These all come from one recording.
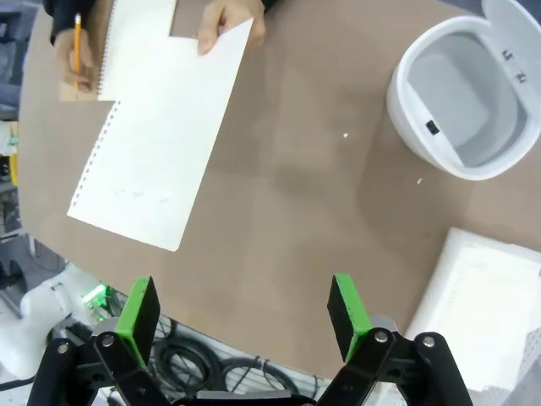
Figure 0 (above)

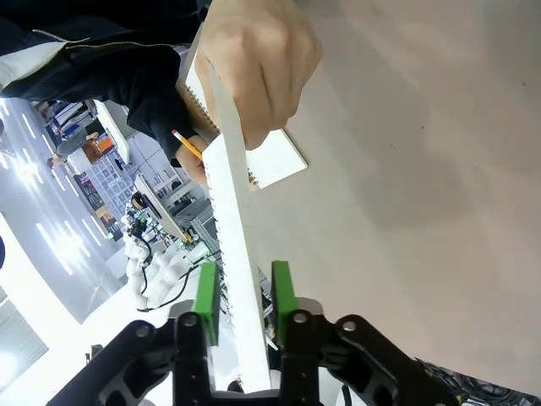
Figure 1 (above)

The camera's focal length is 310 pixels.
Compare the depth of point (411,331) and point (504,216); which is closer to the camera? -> Point (504,216)
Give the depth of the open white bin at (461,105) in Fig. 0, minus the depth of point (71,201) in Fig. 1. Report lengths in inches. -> -178.9 inches
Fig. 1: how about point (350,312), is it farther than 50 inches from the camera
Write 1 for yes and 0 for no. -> 0
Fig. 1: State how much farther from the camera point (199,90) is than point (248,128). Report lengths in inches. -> 10.5 inches
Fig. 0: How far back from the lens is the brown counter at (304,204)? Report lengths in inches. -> 15.9 inches
